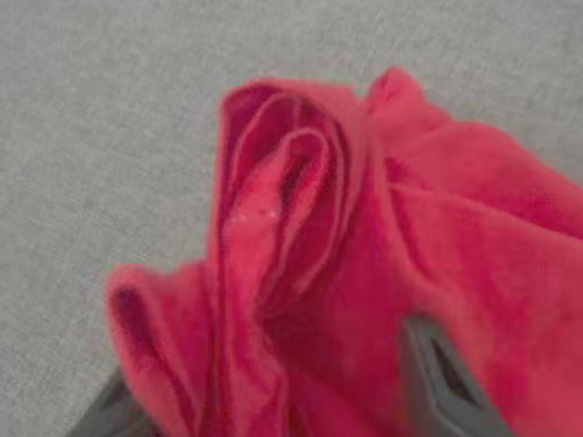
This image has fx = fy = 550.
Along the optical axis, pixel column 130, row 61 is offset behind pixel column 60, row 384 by 0.038 meters.
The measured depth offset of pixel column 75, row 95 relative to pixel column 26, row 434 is 0.040 meters.
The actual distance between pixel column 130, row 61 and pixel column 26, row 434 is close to 0.133 meters.
